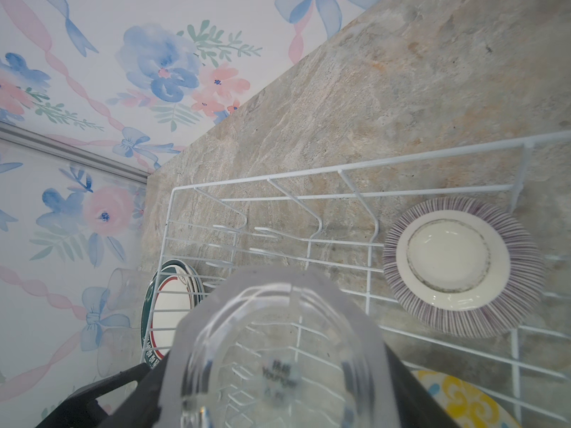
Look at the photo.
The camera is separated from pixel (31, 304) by 51.1 centimetres.
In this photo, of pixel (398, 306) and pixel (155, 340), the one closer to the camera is pixel (398, 306).
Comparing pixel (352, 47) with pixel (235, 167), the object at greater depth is pixel (235, 167).
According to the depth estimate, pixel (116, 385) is 20.8 centimetres from the camera.
